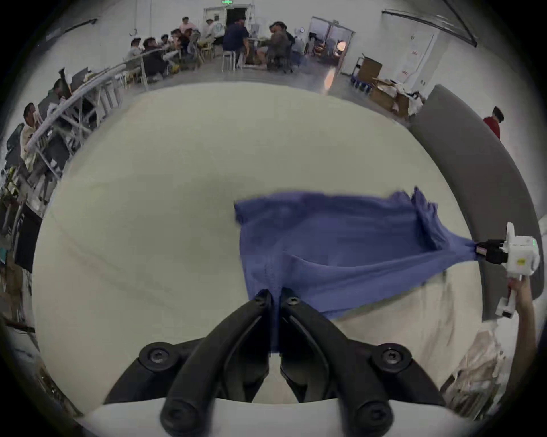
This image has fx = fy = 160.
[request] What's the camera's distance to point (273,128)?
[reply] Approximately 43 cm.
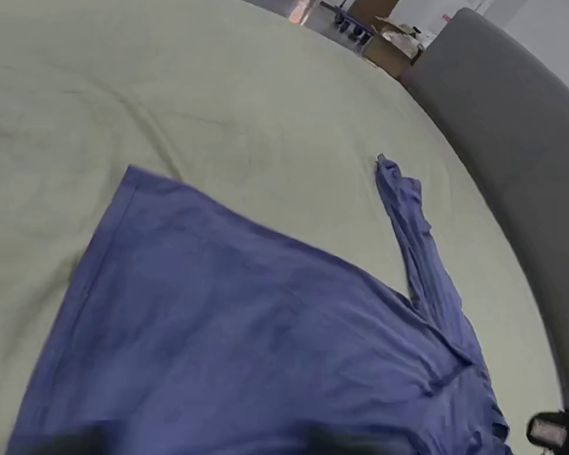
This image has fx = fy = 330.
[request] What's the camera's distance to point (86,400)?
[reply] Approximately 16 cm.
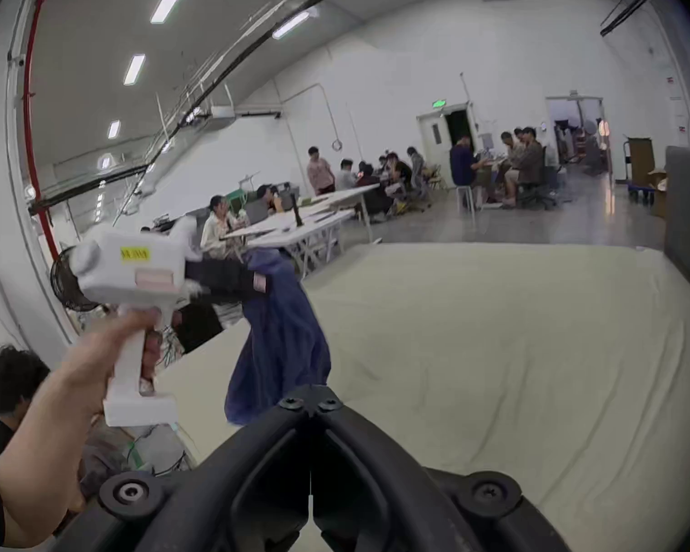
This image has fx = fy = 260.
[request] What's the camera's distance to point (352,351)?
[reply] Approximately 75 cm.
